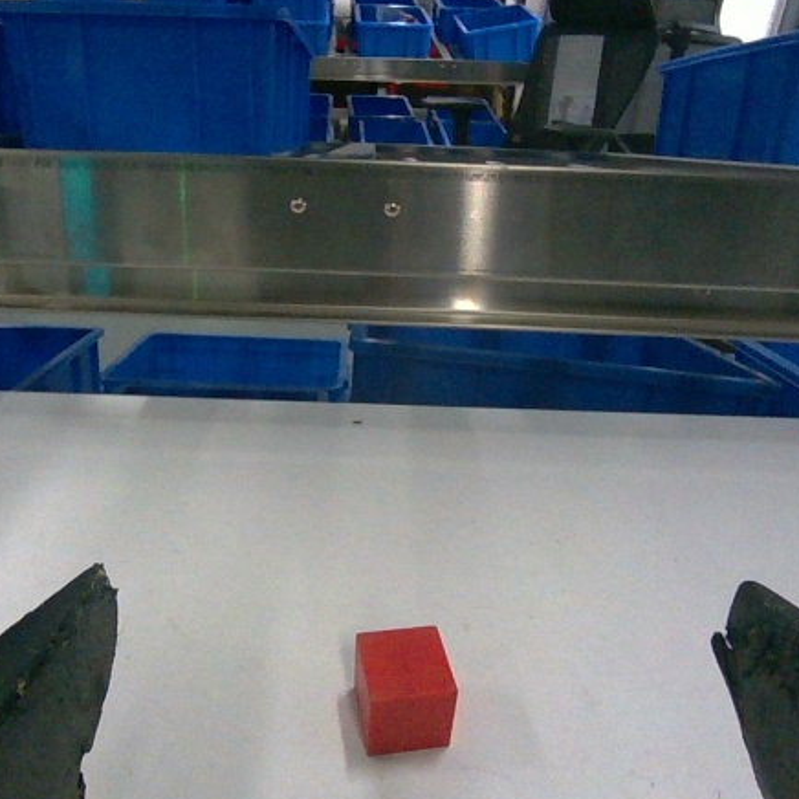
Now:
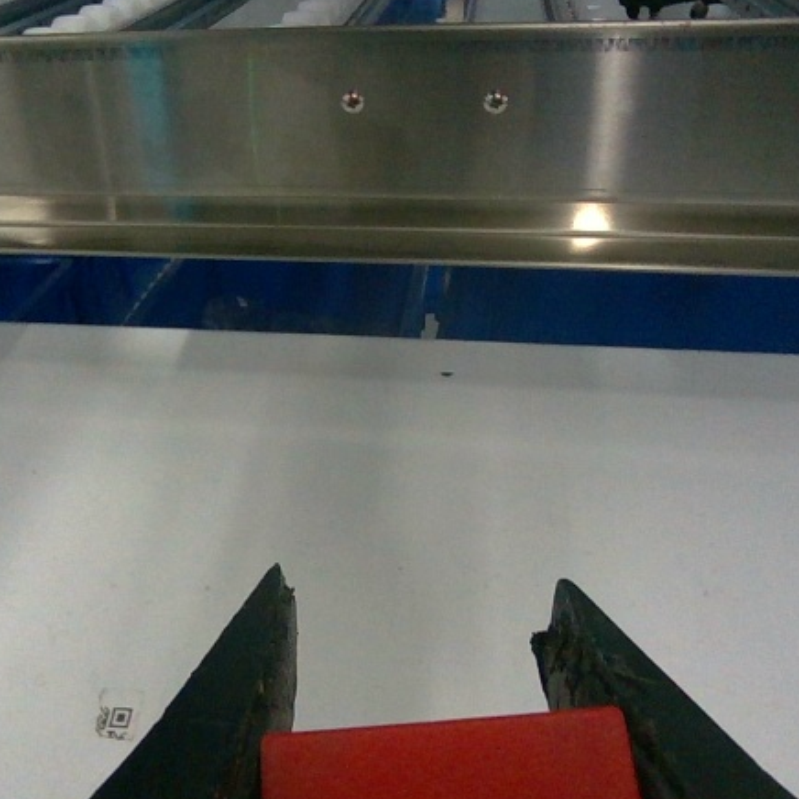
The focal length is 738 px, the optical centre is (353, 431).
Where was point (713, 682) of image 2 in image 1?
[568, 596]
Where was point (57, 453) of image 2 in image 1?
[38, 471]
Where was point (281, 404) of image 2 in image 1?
[227, 440]
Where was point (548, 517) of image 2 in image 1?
[441, 505]
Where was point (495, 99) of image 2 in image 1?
[391, 207]
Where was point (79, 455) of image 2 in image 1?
[57, 472]
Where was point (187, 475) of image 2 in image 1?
[152, 483]
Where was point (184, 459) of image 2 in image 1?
[148, 474]
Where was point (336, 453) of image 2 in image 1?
[274, 469]
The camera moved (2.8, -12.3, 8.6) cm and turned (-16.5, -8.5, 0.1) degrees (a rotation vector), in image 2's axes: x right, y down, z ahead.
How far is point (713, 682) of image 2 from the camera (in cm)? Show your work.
Match in image 1: (568, 596)
Lens distortion: small
With the camera's turn undone = (568, 596) rotated by (16.5, 8.5, -0.1) degrees = (687, 383)
Disparity in y = 383 - 682 = -299 px
Pixels from centre = 383 - 431 = -48 px
Depth = (focal length * move down - pixels from centre * move ahead) / disparity = (738 * (-12.3) - (-48) * 8.6) / (-299) = (-9077.4 - (-412.8)) / (-299) = -8664.6 / (-299) = 29.0 cm
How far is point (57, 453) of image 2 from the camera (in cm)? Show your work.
Match in image 1: (38, 471)
Lens distortion: small
With the camera's turn undone = (38, 471) rotated by (16.5, 8.5, -0.1) degrees = (155, 259)
Disparity in y = 259 - 453 = -194 px
Pixels from centre = 259 - 431 = -172 px
Depth = (focal length * move down - pixels from centre * move ahead) / disparity = (738 * (-12.3) - (-172) * 8.6) / (-194) = (-9077.4 - (-1479.2)) / (-194) = -7598.2 / (-194) = 39.2 cm
